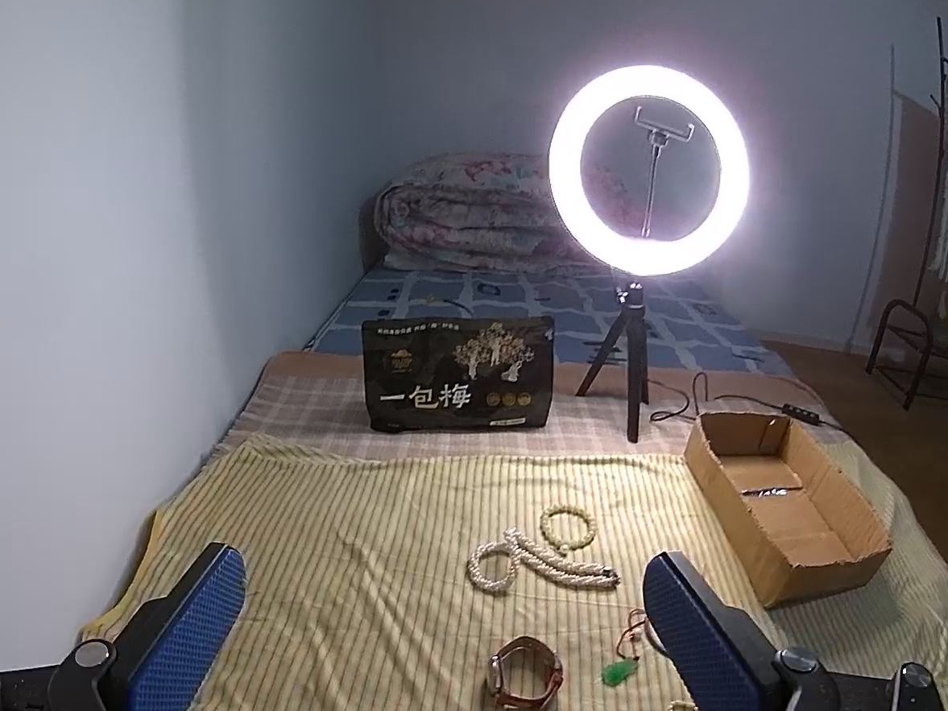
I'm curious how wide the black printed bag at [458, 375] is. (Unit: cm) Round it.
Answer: 14 cm
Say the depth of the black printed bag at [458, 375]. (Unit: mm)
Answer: 614 mm
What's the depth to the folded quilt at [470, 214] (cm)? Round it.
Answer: 126 cm
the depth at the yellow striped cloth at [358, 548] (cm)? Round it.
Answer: 46 cm
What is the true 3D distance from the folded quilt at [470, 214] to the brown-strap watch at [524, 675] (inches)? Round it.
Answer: 46 in
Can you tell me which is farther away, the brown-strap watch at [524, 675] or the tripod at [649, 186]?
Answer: the tripod
